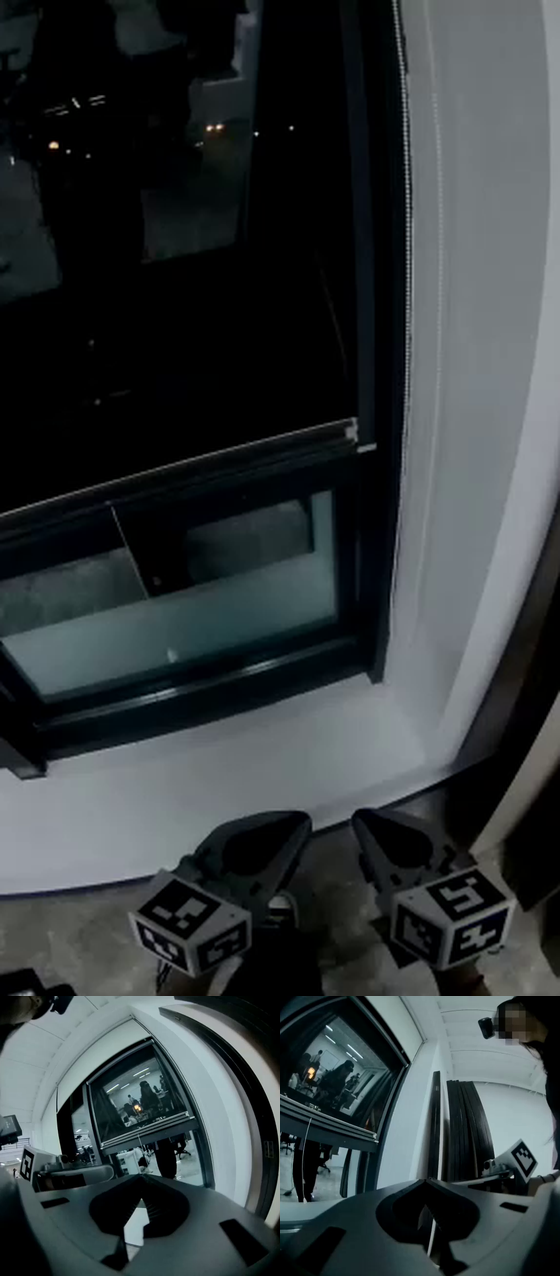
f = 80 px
[request] Does the gap between the lens and the spot at pixel column 414, row 1172 exceed 60 centimetres? Yes or no?
[reply] no
[request] Pick the nearer of the spot at pixel column 458, row 1079 and the spot at pixel column 355, row 1115.
[reply] the spot at pixel column 355, row 1115
[request] Distance of the spot at pixel column 433, row 1131 from the lens?
[reply] 54.6 centimetres
[request] quick q: the spot at pixel column 492, row 1147 under 30 centimetres from the cam? Yes or no?
[reply] no
[request] How far is the spot at pixel column 401, row 1166 from me, looking through this camera?
[reply] 47.5 centimetres
[request] Camera-to-spot at pixel column 395, row 1165 range?
[reply] 49.2 centimetres
